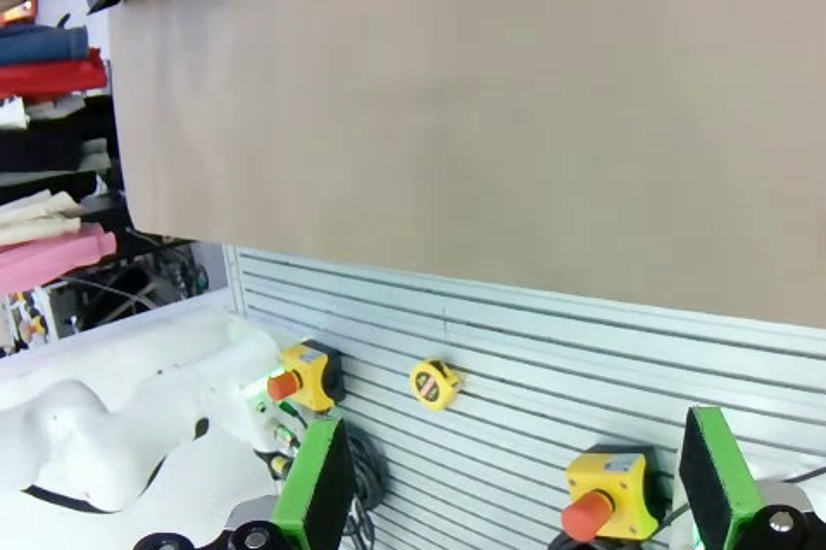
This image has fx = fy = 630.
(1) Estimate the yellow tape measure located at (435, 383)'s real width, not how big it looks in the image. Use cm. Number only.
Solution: 5.9
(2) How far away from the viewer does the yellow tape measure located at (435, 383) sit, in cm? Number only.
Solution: 72.6
